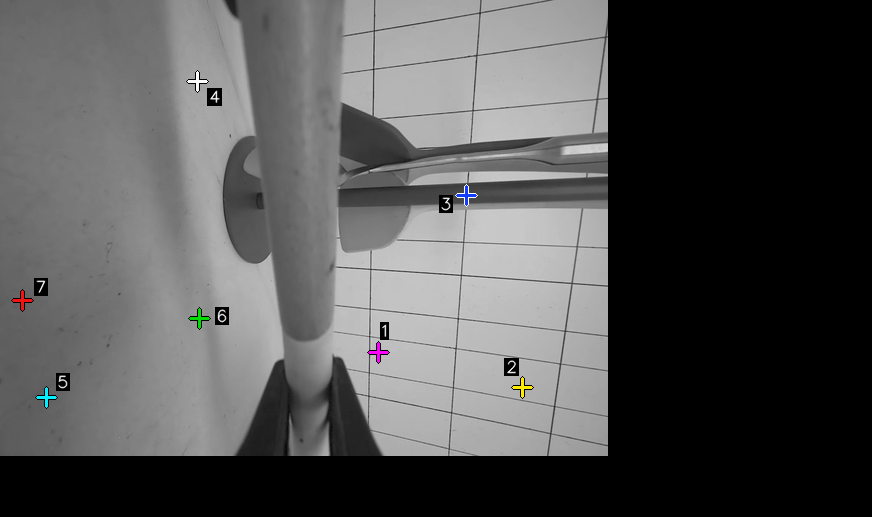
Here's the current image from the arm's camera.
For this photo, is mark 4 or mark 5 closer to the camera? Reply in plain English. Between mark 4 and mark 5, the one more in the foreground is mark 5.
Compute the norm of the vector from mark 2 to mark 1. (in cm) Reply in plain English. From mark 2 to mark 1 it is 25.4 centimetres.
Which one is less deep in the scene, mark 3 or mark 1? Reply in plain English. Of mark 3 and mark 1, nearest the camera position is mark 3.
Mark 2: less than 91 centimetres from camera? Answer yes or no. Yes.
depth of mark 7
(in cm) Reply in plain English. The z-distance from the camera to mark 7 is 11.0 centimetres.
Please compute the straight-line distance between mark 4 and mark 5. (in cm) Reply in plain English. The 3D distance between mark 4 and mark 5 comes to 20.8 centimetres.
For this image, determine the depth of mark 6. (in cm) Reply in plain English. The camera is separated from mark 6 by 21.7 centimetres.
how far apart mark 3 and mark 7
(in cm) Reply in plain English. Mark 7 lies at a distance from mark 3 of about 31.3 centimetres.
